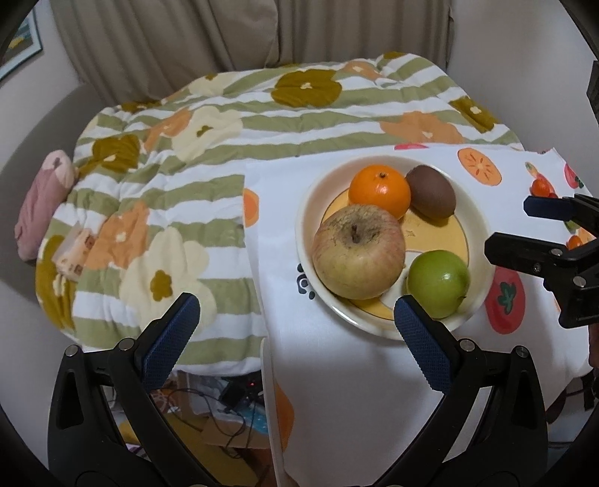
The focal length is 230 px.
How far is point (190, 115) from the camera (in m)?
0.718
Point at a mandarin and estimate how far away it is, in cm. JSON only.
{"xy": [379, 185], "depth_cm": 19.2}
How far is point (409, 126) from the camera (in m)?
0.604
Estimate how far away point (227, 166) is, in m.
0.593
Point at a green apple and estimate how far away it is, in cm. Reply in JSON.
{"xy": [437, 276], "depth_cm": 14.7}
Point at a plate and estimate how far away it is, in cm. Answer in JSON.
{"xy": [464, 232], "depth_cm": 20.4}
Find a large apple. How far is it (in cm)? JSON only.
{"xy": [358, 247], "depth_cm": 14.7}
